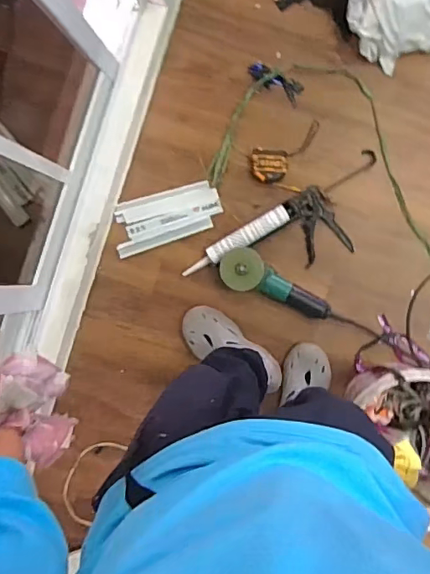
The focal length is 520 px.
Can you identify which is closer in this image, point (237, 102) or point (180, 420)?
point (180, 420)

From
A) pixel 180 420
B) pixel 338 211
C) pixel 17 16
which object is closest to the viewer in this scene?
pixel 180 420

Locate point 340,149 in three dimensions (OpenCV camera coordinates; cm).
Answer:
(33.0, -35.5, 128.9)

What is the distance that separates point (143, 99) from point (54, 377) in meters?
0.877

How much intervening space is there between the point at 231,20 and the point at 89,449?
113.5 centimetres

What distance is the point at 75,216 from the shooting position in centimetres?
130.9

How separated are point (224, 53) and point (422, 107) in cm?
53.0

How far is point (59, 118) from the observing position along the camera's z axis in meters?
1.341

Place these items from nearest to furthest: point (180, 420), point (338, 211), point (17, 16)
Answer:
1. point (180, 420)
2. point (338, 211)
3. point (17, 16)

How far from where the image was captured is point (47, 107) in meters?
1.520

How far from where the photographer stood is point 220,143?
4.439 feet

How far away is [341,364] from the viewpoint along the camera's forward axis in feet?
4.207

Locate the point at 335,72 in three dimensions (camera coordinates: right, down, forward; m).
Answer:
(0.318, -0.556, 1.293)

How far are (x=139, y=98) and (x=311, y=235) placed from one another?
0.545m

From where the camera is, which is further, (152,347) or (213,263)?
(152,347)

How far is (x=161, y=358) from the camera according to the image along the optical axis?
143.2 cm

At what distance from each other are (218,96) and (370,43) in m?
0.404

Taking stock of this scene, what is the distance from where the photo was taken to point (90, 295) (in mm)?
1382

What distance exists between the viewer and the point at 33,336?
4.353 feet

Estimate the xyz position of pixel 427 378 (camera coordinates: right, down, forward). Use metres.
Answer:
(0.425, 0.181, 0.968)

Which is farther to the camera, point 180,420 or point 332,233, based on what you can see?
point 332,233

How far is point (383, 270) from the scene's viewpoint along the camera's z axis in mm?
1266

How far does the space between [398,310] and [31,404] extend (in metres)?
0.918
